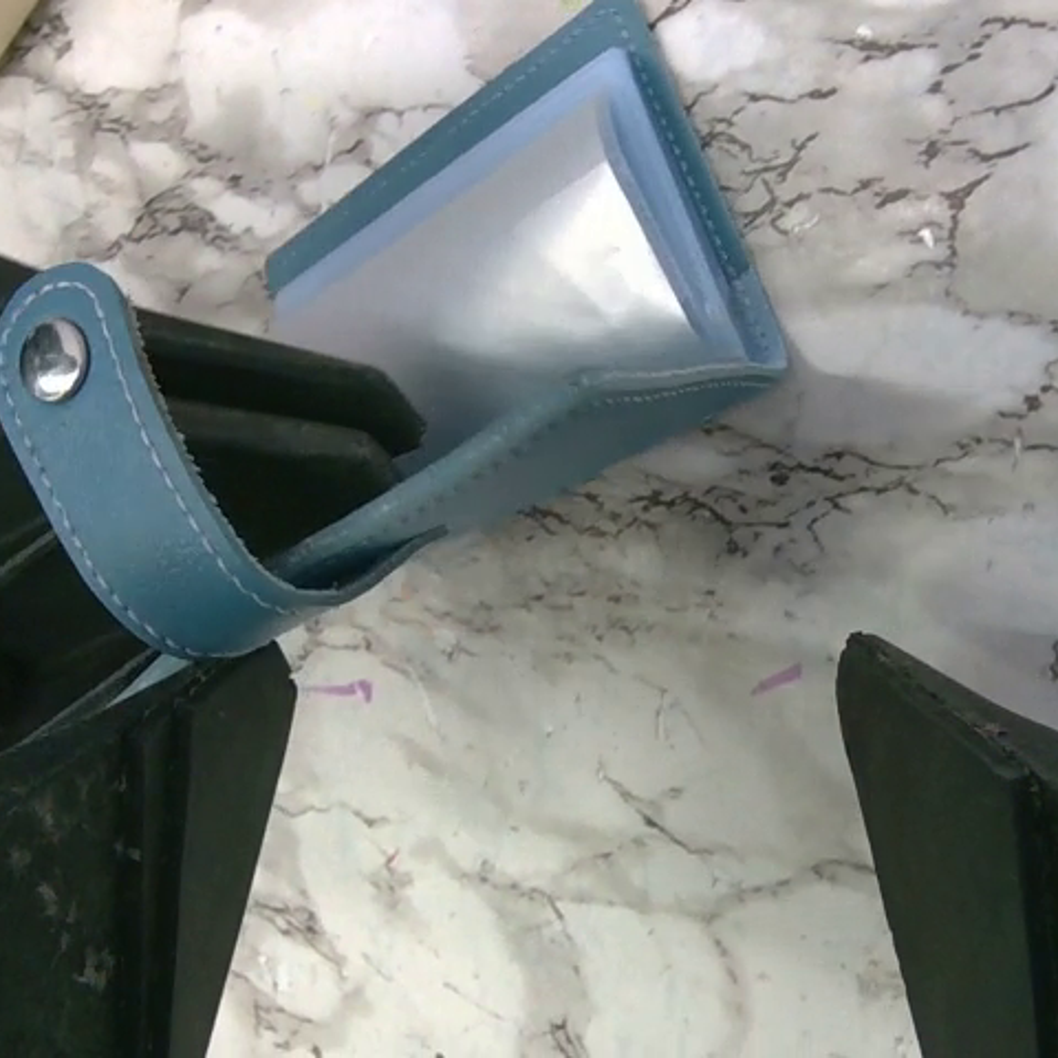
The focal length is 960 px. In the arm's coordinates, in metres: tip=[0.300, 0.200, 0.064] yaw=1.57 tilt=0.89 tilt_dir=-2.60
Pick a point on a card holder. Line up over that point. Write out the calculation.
Card holder: pixel (525, 270)
Spot straight below the gripper: (703, 597)
Offset right in the picture ~ -0.023 m
Offset up in the picture ~ 0.063 m
Picture right, in the arm's axes = (cos(yaw), sin(yaw)) = (cos(1.57), sin(1.57)) = (0.001, 1.000)
Picture up, in the arm's axes = (-sin(yaw), cos(yaw)) = (-1.000, 0.001)
Move = offset right * picture right + offset up * picture up = -0.023 * (0.001, 1.000) + 0.063 * (-1.000, 0.001) = (-0.063, -0.023) m
Target = tip + move = (0.300, 0.200) + (-0.063, -0.023) = (0.237, 0.177) m
Distance to move = sqrt((-0.063)**2 + (-0.023)**2) = 0.067 m
Lined up already (within 0.02 m)? 0.067 >= 0.02, so no
